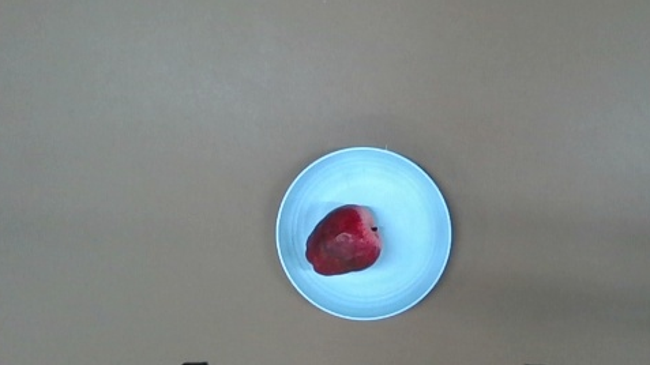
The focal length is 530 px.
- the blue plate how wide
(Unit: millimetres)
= 197
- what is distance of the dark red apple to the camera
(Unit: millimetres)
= 558
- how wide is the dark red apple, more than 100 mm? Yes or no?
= no
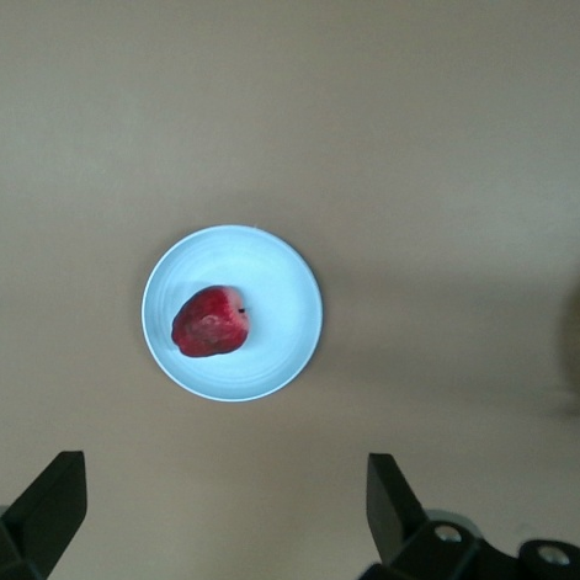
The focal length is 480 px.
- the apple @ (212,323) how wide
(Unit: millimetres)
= 81
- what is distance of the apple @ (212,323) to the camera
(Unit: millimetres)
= 489
